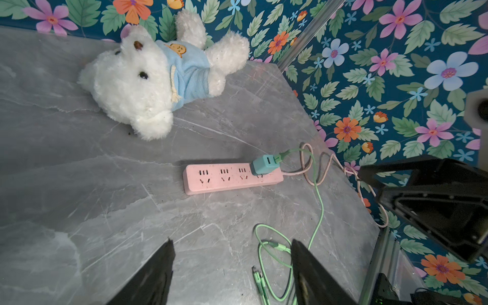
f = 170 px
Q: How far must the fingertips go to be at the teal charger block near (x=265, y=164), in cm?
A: 23.7
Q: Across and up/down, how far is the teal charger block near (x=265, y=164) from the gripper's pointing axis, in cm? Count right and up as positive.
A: [5.5, -7.6]
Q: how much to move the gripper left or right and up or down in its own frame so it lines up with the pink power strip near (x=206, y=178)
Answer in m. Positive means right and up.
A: [-0.052, -0.081]
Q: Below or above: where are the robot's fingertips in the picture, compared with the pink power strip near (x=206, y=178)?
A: below
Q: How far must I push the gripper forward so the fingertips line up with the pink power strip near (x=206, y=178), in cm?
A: 18.2
